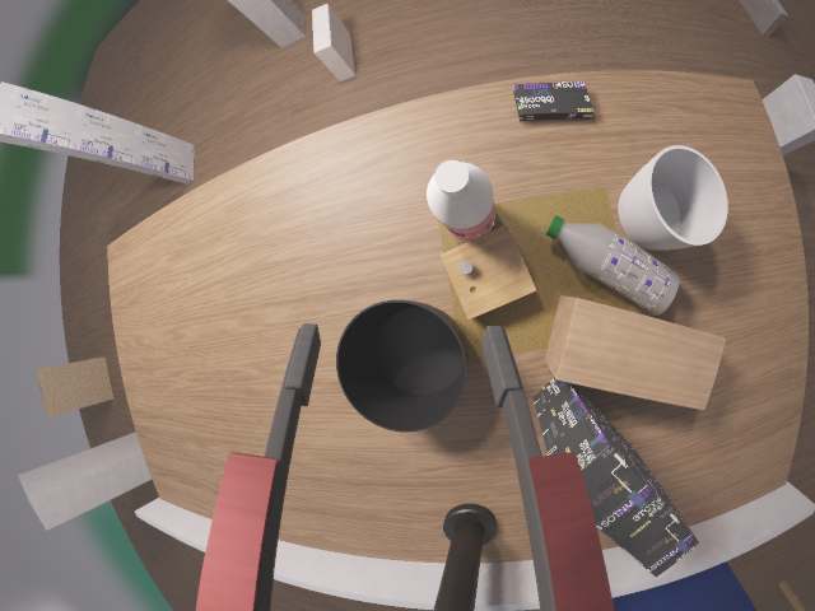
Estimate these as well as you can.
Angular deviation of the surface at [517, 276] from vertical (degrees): 90
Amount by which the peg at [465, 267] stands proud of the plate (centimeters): 1.4
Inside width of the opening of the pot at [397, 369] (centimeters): 15.5
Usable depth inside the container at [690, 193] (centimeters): 11.4
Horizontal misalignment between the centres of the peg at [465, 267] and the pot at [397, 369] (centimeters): 13.9
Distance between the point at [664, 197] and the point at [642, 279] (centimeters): 15.3
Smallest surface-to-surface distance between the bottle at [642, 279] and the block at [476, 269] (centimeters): 4.2
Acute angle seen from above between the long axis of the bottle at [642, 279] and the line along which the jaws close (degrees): 26
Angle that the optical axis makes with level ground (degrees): 74
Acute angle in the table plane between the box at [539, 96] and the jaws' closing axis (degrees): 5
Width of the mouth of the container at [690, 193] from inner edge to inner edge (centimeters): 11.0
